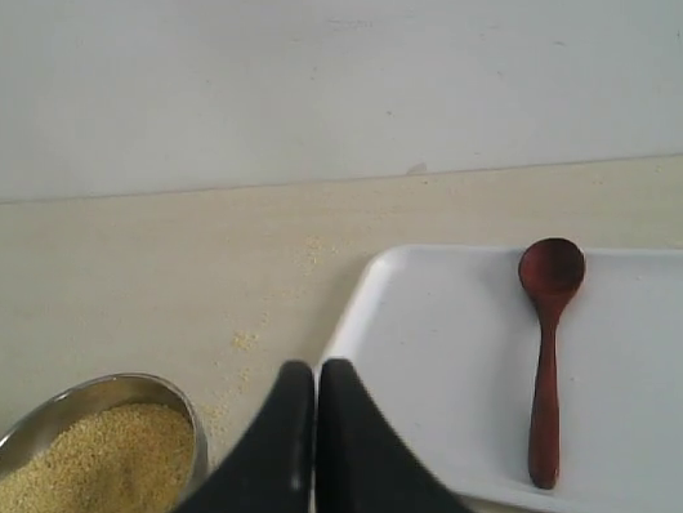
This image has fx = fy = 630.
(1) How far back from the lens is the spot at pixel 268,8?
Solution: approx. 21 inches
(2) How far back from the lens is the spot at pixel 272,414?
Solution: approx. 4 inches
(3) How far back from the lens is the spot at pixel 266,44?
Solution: approx. 22 inches
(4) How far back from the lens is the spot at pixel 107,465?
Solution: approx. 15 inches
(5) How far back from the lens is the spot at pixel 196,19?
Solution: approx. 22 inches
